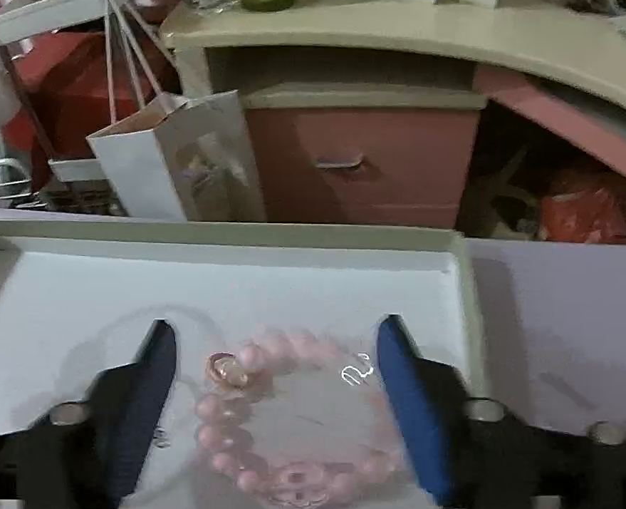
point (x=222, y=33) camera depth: 44.0 centimetres
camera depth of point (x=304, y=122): 55.5 centimetres
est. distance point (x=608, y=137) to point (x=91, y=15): 59.9 centimetres
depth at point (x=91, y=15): 39.3 centimetres
